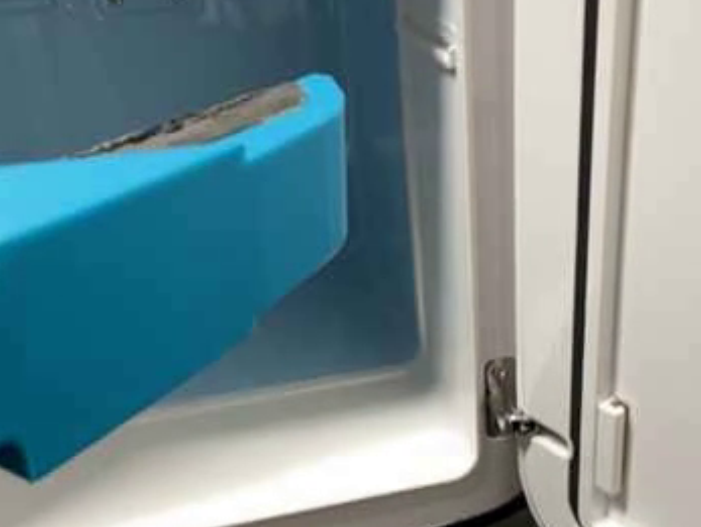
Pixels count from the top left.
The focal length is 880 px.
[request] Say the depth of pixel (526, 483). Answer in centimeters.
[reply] 33.0
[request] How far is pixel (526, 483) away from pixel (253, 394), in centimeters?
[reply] 13.2
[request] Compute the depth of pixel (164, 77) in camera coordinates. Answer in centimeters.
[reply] 45.7
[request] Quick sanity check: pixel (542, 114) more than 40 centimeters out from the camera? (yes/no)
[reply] no
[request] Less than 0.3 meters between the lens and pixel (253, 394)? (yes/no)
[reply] no
